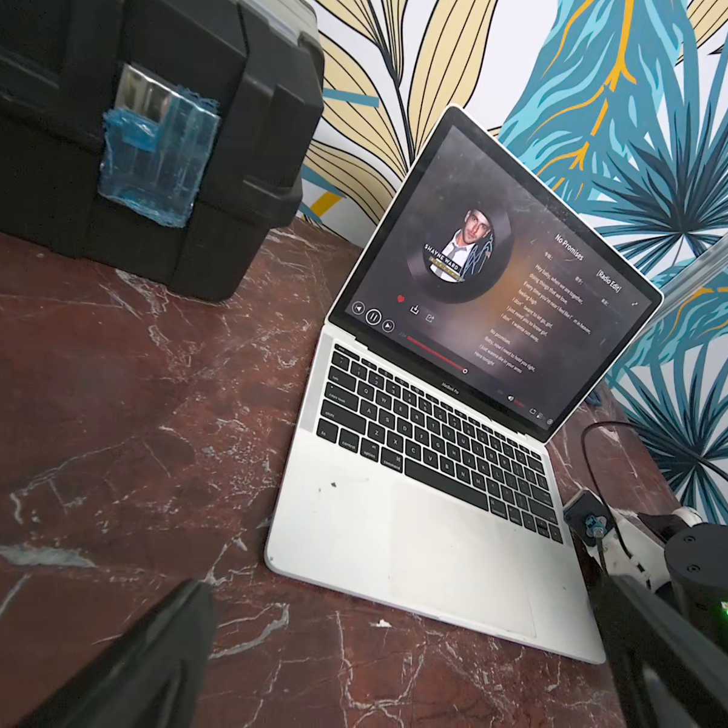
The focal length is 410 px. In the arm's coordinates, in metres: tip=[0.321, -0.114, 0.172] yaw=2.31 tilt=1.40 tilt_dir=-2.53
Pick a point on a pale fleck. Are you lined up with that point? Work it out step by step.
Pale fleck: pixel (383, 625)
Going straight down, the gripper lands: below the image
Offset right in the image ≈ 0.100 m
Offset up in the image ≈ 0.061 m
Image right, in the arm's axes = (cos(yaw), sin(yaw)) = (cos(2.31), sin(2.31)) = (-0.674, 0.739)
Image up, in the arm's axes = (-sin(yaw), cos(yaw)) = (-0.739, -0.674)
Move = offset right × image right + offset up × image up = 0.100 × (-0.674, 0.739) + 0.061 × (-0.739, -0.674) = (-0.112, 0.033) m
Target = tip + move = (0.321, -0.114) + (-0.112, 0.033) = (0.209, -0.081) m
Length of the move = √((-0.112)² + 0.033²) = 0.117 m
Lined up (within 0.02 m)? 0.117 ≥ 0.02, so no
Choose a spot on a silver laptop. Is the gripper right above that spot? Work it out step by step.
Silver laptop: pixel (392, 535)
Going straight down, the gripper lands: below the image
Offset right in the image ≈ 0.098 m
Offset up in the image ≈ 0.112 m
Image right, in the arm's axes = (cos(yaw), sin(yaw)) = (cos(2.31), sin(2.31)) = (-0.674, 0.739)
Image up, in the arm's axes = (-sin(yaw), cos(yaw)) = (-0.739, -0.674)
Move = offset right × image right + offset up × image up = 0.098 × (-0.674, 0.739) + 0.112 × (-0.739, -0.674) = (-0.149, -0.003) m
Target = tip + move = (0.321, -0.114) + (-0.149, -0.003) = (0.172, -0.117) m
Length of the move = √((-0.149)² + (-0.003)²) = 0.149 m
Lined up (within 0.02 m)? 0.149 ≥ 0.02, so no
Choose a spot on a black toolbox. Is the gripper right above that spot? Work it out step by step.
Black toolbox: pixel (45, 125)
Going straight down, the gripper lands: below the image
Offset right in the image ≈ -0.182 m
Offset up in the image ≈ 0.194 m
Image right, in the arm's axes = (cos(yaw), sin(yaw)) = (cos(2.31), sin(2.31)) = (-0.674, 0.739)
Image up, in the arm's axes = (-sin(yaw), cos(yaw)) = (-0.739, -0.674)
Move = offset right × image right + offset up × image up = -0.182 × (-0.674, 0.739) + 0.194 × (-0.739, -0.674) = (-0.021, -0.265) m
Target = tip + move = (0.321, -0.114) + (-0.021, -0.265) = (0.300, -0.379) m
Length of the move = √((-0.021)² + (-0.265)²) = 0.266 m
Lined up (within 0.02 m)? 0.266 ≥ 0.02, so no
